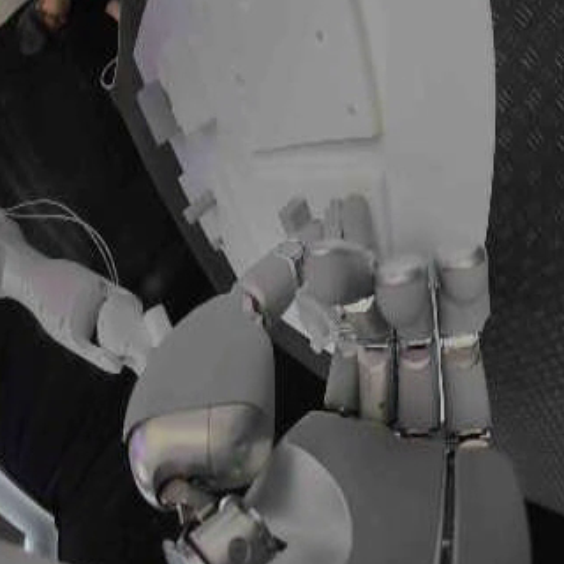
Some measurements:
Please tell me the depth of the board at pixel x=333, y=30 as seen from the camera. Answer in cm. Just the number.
7.7
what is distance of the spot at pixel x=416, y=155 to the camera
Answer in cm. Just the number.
9.0
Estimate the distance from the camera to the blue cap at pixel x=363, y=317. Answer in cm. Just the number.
No blue cap in this image
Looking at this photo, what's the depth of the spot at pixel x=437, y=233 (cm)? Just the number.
10.2
